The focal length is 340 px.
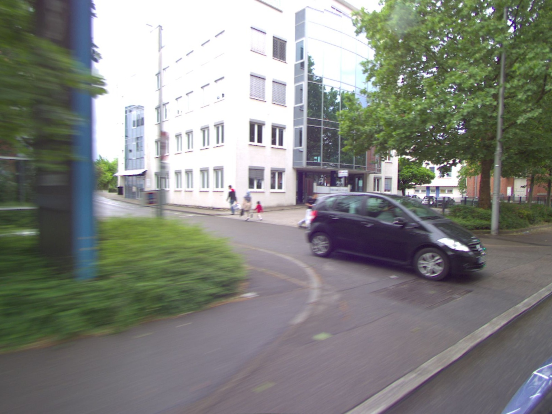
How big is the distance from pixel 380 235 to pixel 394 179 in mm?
32524

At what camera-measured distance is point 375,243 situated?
23.8 feet

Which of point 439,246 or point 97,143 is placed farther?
point 439,246

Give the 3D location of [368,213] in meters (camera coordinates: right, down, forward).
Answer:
(2.44, 0.16, 9.09)

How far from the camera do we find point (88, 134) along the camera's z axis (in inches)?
153

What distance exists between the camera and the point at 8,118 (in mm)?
6346

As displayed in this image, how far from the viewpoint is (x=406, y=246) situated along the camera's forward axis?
22.2 feet

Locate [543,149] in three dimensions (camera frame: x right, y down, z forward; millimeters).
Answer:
(13142, -2693, 17053)

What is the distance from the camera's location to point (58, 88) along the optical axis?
330cm

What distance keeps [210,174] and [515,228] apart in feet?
63.8

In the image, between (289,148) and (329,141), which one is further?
(329,141)

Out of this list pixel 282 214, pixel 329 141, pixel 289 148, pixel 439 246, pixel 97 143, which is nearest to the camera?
pixel 97 143

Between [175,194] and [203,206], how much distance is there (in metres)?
5.27

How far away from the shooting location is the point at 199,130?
2756 cm

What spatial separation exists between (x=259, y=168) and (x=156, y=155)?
48.2 feet

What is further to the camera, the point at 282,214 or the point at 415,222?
the point at 282,214

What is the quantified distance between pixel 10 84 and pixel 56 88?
366 mm

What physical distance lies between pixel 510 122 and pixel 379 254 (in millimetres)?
13897

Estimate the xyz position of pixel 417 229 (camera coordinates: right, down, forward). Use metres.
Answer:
(2.76, 0.42, 6.73)

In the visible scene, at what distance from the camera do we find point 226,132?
2458 cm

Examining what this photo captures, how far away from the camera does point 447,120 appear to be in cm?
1563

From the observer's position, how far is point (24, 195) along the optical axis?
454 inches

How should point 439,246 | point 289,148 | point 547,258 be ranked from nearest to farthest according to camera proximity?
point 439,246, point 547,258, point 289,148
